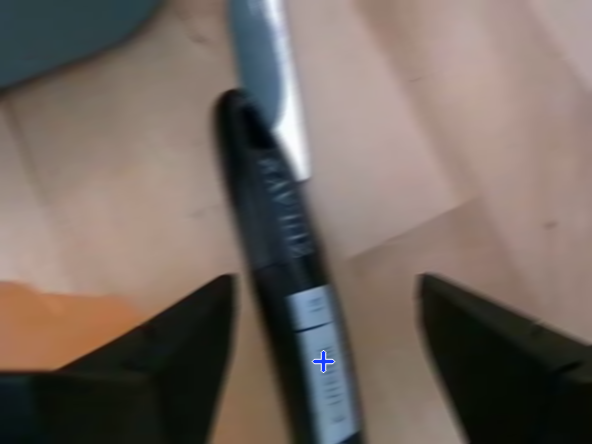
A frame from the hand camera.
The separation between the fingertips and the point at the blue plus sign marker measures 1.8cm.
